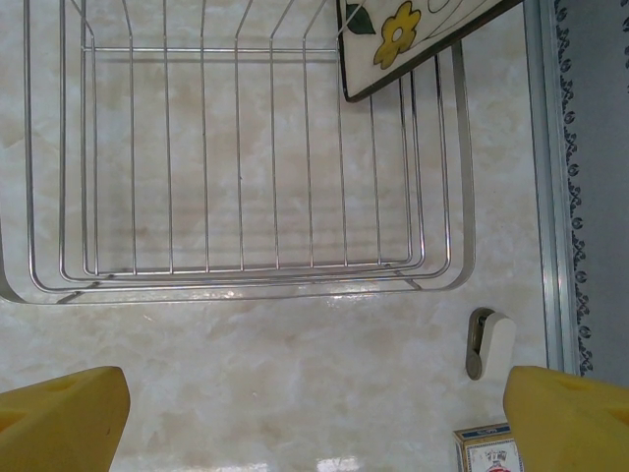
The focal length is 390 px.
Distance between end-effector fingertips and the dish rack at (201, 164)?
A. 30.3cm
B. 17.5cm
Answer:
A.
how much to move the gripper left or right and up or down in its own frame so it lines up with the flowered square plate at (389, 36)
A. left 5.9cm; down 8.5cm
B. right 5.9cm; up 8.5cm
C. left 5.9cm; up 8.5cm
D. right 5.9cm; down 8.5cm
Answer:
B.
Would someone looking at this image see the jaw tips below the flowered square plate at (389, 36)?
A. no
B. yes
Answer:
B.
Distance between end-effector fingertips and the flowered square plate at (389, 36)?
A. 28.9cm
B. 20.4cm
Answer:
A.
